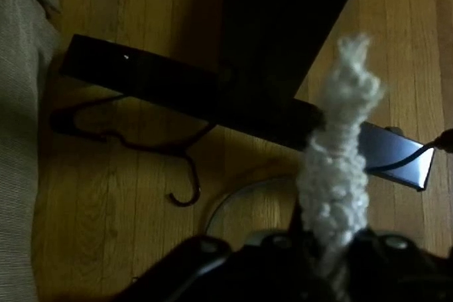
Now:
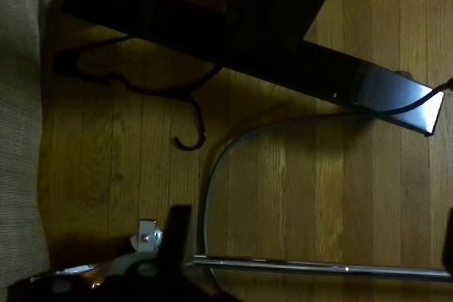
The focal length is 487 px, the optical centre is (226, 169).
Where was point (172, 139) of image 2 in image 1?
[167, 195]
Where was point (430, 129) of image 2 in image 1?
[421, 184]
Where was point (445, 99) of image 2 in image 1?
[436, 155]
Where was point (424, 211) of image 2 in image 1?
hidden
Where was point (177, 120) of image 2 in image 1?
[172, 176]
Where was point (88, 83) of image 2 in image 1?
[84, 140]
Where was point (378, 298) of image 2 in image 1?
out of view
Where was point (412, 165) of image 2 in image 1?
[407, 219]
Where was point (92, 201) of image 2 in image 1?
[86, 258]
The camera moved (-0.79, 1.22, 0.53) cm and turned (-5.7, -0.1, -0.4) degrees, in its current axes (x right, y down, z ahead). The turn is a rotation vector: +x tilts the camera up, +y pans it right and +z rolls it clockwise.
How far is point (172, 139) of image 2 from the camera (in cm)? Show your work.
In image 1: (167, 195)
Lens distortion: small
Corrected for the turn = (167, 195) rotated by (5.7, 0.1, 0.4) degrees = (168, 146)
Disparity in y = 146 - 139 = 7 px, too small to triangulate
Depth ≈ 86.7 cm
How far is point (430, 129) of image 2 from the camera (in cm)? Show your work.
In image 1: (421, 184)
Lens distortion: small
Corrected for the turn = (421, 184) rotated by (5.7, 0.1, 0.4) degrees = (422, 137)
Disparity in x = 422 - 430 = -8 px, too small to triangulate
Depth ≈ 77.5 cm
